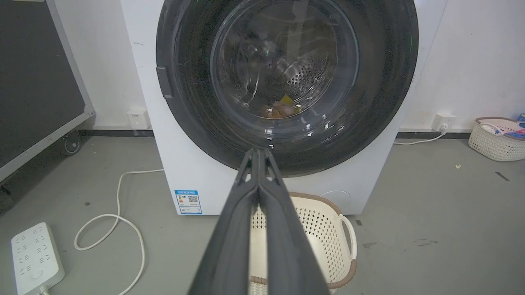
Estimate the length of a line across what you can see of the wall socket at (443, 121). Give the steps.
Real size ≈ 10.6 cm
Edge pixels: (439, 131), (448, 113)
Apparent size = √((448 − 439)² + (131 − 113)²) = 20 px
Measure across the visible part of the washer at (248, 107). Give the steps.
Real size ≈ 60.0 cm
Edge pixels: (147, 107), (407, 107)
Apparent size = 407 − 147 = 260 px
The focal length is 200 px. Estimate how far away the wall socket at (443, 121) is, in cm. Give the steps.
Depth = focal length × real size / apparent size = 200 × 10.6 / 20 = 106.0 cm
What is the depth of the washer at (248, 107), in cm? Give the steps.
Depth = focal length × real size / apparent size = 200 × 60.0 / 260 = 46.2 cm
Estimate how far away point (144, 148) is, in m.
1.04
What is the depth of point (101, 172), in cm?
88.1
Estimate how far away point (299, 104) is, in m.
0.49
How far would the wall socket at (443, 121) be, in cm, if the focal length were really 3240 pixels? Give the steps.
Depth = focal length × real size / apparent size = 3240 × 10.6 / 20 = 1717.2 cm
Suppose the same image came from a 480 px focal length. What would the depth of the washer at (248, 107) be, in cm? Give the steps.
Depth = focal length × real size / apparent size = 480 × 60.0 / 260 = 110.8 cm
